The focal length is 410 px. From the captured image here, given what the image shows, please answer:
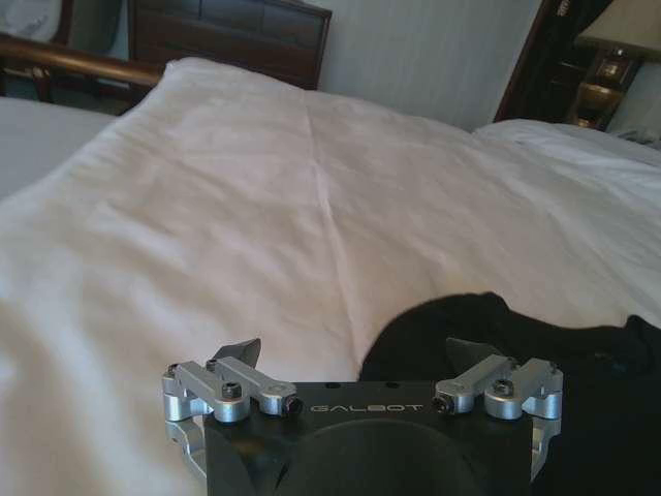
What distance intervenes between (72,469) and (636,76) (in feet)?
9.22

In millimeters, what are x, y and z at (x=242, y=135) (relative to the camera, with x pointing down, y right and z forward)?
(-181, -139, 624)

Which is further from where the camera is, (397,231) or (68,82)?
(68,82)

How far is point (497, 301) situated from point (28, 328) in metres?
0.33

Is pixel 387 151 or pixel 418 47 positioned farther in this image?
pixel 418 47

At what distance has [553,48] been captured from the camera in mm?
3008

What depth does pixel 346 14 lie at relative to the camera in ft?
9.39

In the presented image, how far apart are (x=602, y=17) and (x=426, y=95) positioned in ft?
4.63

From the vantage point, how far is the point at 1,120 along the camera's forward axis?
936 millimetres

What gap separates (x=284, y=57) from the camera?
2.51 m

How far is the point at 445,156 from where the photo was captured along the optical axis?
82.2 cm

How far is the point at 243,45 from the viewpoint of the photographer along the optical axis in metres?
2.44

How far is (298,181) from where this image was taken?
0.51 meters

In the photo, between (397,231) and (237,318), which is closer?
(237,318)

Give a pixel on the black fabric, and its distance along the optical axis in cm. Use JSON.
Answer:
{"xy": [578, 373], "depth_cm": 29.8}

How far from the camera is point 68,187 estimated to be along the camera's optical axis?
1.240 ft

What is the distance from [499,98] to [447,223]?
330.1 centimetres

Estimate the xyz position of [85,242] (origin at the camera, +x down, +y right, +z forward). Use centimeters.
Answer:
(-0.9, -18.7, 30.5)
